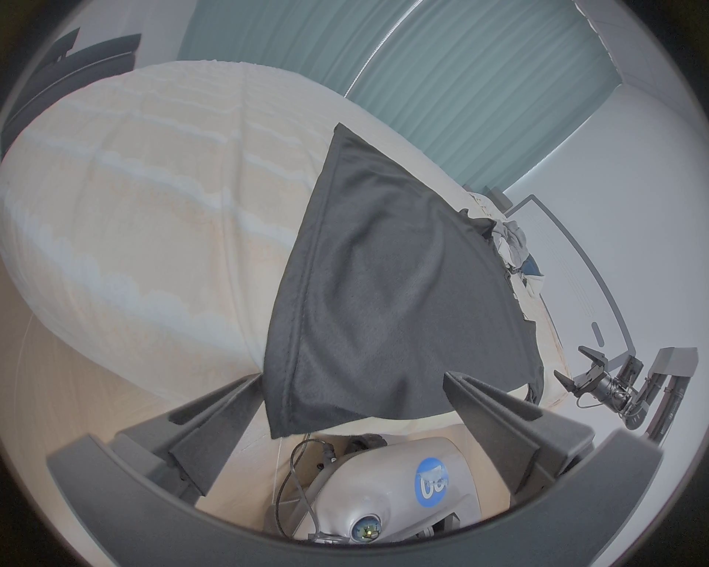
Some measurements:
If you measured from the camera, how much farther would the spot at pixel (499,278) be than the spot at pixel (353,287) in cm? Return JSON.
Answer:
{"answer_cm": 25.5}
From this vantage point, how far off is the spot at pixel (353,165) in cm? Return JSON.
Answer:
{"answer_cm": 23.3}
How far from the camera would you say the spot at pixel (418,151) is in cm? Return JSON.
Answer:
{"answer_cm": 88.3}
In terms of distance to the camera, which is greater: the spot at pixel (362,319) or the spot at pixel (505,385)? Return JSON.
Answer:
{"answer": "spot at pixel (505,385)"}
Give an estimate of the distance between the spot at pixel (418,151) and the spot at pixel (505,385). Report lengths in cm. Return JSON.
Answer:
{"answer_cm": 110.4}
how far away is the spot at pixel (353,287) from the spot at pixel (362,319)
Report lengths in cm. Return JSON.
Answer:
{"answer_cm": 2.2}
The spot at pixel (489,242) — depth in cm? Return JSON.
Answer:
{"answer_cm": 54.3}
